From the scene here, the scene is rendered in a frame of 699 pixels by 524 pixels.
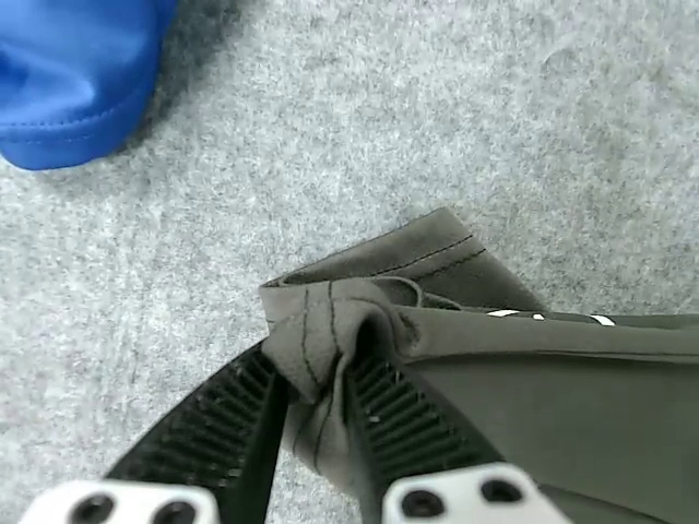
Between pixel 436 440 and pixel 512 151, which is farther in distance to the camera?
pixel 512 151

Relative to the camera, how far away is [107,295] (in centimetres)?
17.6

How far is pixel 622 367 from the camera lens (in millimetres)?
165

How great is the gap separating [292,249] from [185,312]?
0.044 m

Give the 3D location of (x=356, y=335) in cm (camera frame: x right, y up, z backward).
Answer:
(0.5, -1.9, -11.6)

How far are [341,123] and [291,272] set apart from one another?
2.15 inches

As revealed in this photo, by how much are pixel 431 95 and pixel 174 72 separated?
0.292 feet

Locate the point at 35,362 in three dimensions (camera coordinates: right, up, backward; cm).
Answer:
(-10.7, -3.8, -17.8)

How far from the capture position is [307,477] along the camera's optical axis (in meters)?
0.179

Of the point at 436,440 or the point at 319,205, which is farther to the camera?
the point at 319,205

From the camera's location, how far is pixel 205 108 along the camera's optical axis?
0.173 meters

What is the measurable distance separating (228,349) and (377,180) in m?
0.079

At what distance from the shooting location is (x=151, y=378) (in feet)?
0.582

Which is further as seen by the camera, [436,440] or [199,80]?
[199,80]

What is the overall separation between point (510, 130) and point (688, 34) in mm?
70

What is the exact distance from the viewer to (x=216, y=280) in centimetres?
17.5

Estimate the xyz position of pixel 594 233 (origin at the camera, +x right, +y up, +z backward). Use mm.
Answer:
(90, 8, -173)

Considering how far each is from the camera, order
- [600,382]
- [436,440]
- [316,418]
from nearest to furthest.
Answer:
[436,440]
[316,418]
[600,382]

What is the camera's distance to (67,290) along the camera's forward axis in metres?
0.176

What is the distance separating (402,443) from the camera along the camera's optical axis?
88mm

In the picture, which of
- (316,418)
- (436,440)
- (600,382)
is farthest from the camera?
(600,382)

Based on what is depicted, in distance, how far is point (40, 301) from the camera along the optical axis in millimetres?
177
